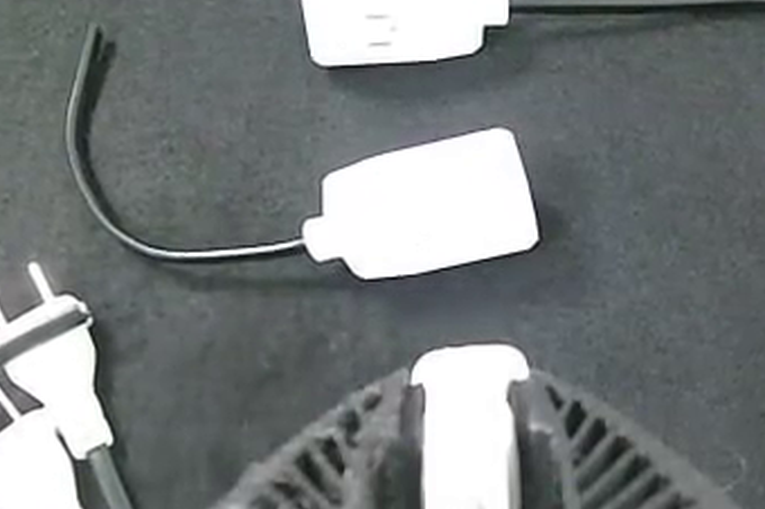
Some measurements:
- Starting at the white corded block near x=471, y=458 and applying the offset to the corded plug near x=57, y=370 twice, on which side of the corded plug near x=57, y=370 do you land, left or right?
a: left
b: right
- a
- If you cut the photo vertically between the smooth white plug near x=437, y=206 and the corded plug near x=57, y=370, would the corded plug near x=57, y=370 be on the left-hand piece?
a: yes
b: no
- a
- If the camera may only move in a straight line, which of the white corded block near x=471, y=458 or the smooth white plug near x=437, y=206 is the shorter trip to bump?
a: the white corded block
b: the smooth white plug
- a
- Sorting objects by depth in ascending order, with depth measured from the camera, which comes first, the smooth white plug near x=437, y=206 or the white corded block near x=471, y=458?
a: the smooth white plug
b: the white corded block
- b
